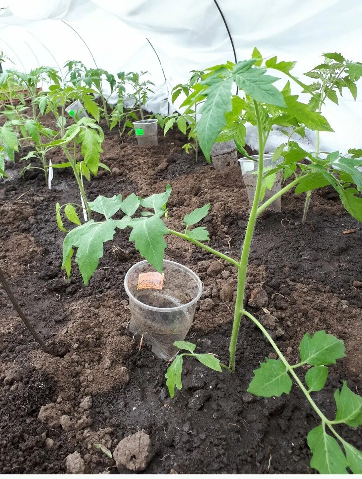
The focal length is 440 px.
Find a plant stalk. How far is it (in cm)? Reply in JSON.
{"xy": [246, 246], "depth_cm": 49.2}
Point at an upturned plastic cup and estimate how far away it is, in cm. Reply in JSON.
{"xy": [163, 304], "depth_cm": 64.7}
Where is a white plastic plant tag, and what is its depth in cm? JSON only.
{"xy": [50, 175], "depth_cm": 122.9}
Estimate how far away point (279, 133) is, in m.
1.184
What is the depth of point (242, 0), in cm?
102.4
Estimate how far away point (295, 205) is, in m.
0.939
